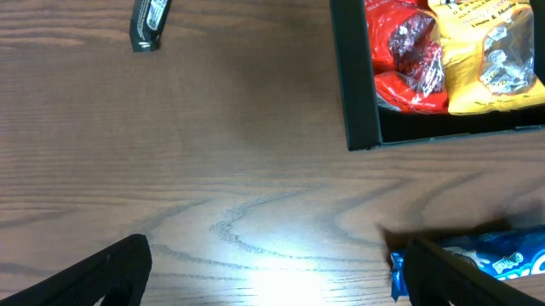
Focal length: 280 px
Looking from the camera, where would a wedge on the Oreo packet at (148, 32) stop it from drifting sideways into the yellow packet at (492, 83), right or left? right
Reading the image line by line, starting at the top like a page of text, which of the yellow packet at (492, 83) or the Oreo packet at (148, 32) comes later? the yellow packet
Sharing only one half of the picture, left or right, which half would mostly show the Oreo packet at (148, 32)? left
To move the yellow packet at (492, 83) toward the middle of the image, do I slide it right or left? left
